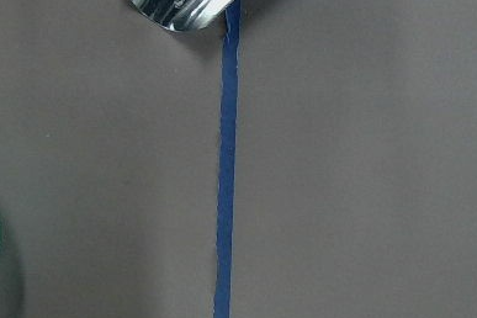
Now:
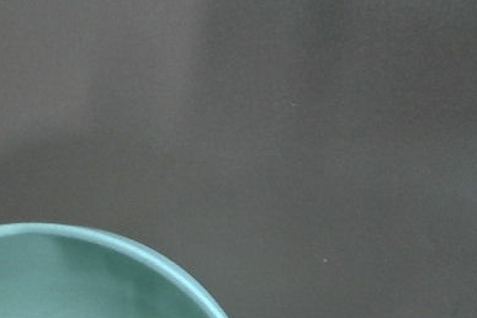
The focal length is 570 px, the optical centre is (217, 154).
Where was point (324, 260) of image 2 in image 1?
[47, 134]
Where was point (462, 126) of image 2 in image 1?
[113, 46]
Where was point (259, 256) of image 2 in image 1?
[10, 137]
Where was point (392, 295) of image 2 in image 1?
[89, 149]
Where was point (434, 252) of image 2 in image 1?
[108, 120]
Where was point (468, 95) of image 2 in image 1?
[113, 28]
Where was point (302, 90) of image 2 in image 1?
[21, 36]
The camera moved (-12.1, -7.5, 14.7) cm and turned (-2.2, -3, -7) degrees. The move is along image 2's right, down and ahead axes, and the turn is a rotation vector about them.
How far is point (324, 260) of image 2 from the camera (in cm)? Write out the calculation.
Match in image 1: (47, 134)
Lens distortion: small
Without the rotation = (47, 134) rotated by (2.2, 3, 7) degrees = (84, 94)
Shift in x = 84 - 324 = -240 px
Pixels from centre = 84 - 217 = -133 px
Depth = (focal length × move right - pixels from centre × move ahead) / shift = (570 × (-12.1) - (-133) × 14.7) / (-240) = (-6897 - (-1955.1)) / (-240) = -4941.9 / (-240) = 20.6 cm
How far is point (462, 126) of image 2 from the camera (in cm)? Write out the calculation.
Match in image 1: (113, 46)
Lens distortion: small
Without the rotation = (113, 46) rotated by (2.2, 3, 7) degrees = (158, 14)
Shift in x = 158 - 462 = -304 px
Pixels from centre = 158 - 217 = -59 px
Depth = (focal length × move right - pixels from centre × move ahead) / shift = (570 × (-12.1) - (-59) × 14.7) / (-304) = (-6897 - (-867.3)) / (-304) = -6029.7 / (-304) = 19.8 cm
